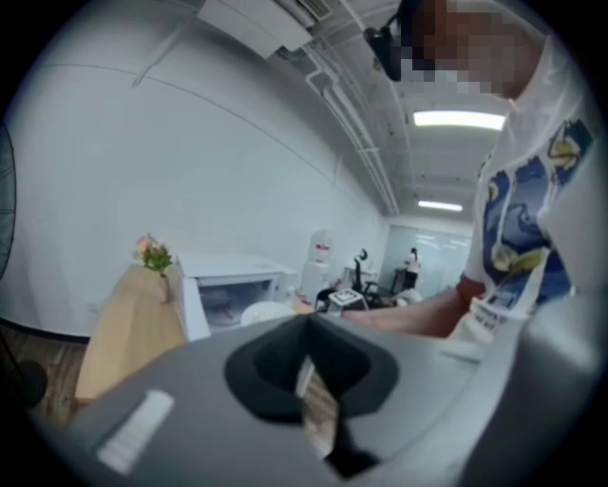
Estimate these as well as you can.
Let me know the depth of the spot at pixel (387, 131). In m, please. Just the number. 2.362
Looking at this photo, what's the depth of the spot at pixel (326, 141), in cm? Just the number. 191.9
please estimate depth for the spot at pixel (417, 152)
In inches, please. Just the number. 102.8
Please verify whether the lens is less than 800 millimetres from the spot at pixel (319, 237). No
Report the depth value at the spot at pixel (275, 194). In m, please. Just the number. 1.437
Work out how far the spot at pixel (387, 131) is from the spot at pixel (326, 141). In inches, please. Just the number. 67.1
